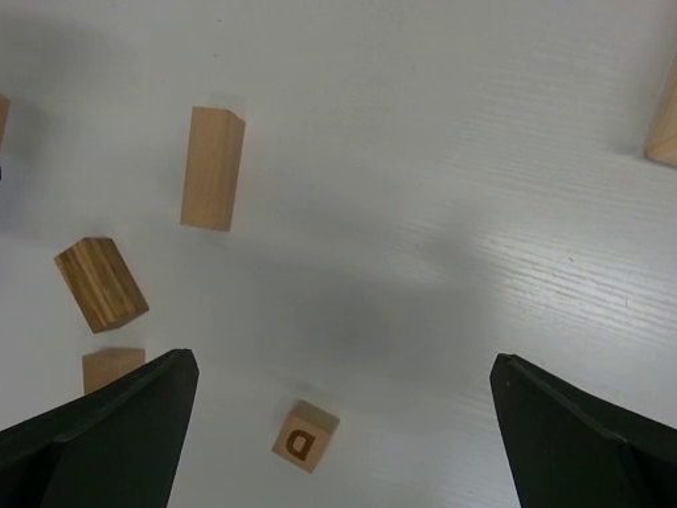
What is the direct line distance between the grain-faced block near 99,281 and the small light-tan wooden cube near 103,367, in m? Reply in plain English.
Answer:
The actual distance between the grain-faced block near 99,281 and the small light-tan wooden cube near 103,367 is close to 0.059 metres.
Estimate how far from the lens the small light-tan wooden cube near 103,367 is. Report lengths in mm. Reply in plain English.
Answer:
Seen from the camera, the small light-tan wooden cube near 103,367 lies at a depth of 351 millimetres.
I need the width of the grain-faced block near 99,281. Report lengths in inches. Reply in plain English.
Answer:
From the image, the width of the grain-faced block near 99,281 is estimated at 1.5 inches.
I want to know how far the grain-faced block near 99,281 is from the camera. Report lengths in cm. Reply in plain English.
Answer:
From the viewpoint of this photo, the grain-faced block near 99,281 is 34.5 centimetres away.
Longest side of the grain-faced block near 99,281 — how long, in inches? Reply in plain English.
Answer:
At full length, the grain-faced block near 99,281 measures close to 2.5 inches.
